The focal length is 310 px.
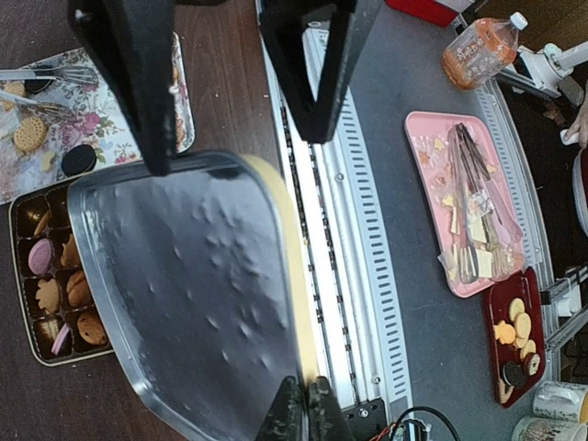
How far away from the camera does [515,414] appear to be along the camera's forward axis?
433 mm

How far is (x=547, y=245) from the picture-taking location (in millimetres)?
544

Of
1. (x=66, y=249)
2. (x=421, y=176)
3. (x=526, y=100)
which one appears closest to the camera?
(x=66, y=249)

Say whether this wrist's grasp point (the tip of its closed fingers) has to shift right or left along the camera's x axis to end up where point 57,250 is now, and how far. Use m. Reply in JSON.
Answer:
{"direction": "left", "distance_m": 0.254}

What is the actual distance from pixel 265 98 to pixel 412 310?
0.358 m

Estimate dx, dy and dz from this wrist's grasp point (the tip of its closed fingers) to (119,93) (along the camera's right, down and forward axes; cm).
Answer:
(-4.9, -8.9, -2.7)

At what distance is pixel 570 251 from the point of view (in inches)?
23.12

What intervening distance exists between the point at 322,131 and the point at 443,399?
1.477ft

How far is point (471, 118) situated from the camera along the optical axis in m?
0.504

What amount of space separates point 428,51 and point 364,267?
0.477 meters

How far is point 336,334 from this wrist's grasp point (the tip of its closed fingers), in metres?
0.286

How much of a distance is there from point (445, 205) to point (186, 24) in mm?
495

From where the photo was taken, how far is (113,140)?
0.324m

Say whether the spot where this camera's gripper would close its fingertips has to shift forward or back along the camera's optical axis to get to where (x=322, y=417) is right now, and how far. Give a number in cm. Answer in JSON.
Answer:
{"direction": "back", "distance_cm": 2.5}

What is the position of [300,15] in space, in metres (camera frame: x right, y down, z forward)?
(0.000, -0.090, 0.108)

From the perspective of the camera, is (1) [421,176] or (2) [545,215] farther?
(2) [545,215]

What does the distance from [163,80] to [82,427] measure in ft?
1.302

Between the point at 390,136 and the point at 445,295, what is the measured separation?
0.836 feet

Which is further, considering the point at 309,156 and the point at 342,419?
the point at 309,156

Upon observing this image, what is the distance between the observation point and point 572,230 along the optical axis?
0.610 m

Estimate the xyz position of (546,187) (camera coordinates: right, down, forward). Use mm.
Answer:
(594, -102, 587)

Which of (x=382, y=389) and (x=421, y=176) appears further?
(x=421, y=176)

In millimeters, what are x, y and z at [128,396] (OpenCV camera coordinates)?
(-197, 188, 278)

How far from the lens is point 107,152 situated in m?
0.319

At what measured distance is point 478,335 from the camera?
430mm

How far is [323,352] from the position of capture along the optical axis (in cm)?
35.7

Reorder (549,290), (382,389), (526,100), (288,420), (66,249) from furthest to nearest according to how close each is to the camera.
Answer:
1. (526,100)
2. (549,290)
3. (382,389)
4. (66,249)
5. (288,420)
